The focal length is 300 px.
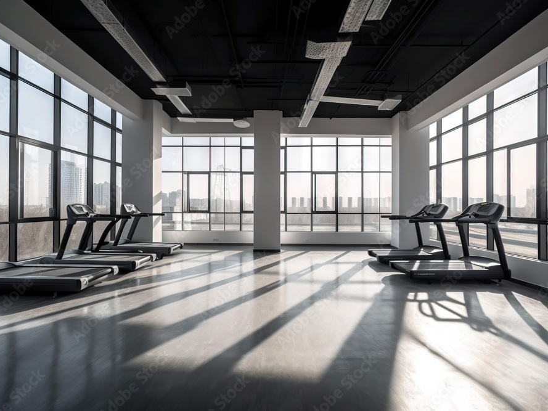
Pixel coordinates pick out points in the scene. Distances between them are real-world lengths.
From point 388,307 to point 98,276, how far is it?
4330 millimetres

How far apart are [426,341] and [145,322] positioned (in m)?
2.92

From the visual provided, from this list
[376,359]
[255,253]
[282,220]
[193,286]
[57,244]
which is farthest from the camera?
[282,220]

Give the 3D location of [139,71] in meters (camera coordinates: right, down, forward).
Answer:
(-2.95, -2.94, 6.46)

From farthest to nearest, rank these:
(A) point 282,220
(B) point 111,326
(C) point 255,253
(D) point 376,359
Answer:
(A) point 282,220, (C) point 255,253, (B) point 111,326, (D) point 376,359

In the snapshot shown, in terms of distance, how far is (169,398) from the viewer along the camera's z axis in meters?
1.97

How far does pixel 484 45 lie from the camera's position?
537 centimetres

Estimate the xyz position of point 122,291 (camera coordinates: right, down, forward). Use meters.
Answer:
(-2.31, 1.31, 4.49)

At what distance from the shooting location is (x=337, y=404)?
196 centimetres

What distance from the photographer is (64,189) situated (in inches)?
255

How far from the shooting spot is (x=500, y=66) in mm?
5292

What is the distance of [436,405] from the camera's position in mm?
1974

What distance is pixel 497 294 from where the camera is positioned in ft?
15.3

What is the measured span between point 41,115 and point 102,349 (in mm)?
5388

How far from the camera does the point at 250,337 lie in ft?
9.69

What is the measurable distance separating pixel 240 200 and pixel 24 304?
7129 millimetres

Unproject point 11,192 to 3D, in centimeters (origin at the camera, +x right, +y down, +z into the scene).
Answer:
(-461, -23, 510)

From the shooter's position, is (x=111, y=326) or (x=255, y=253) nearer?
(x=111, y=326)

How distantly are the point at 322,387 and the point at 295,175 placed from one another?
8709 mm

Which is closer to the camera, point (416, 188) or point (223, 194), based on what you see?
point (416, 188)

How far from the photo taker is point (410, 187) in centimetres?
889

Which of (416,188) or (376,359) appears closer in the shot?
(376,359)

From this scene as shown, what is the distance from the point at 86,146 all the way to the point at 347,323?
23.6 feet
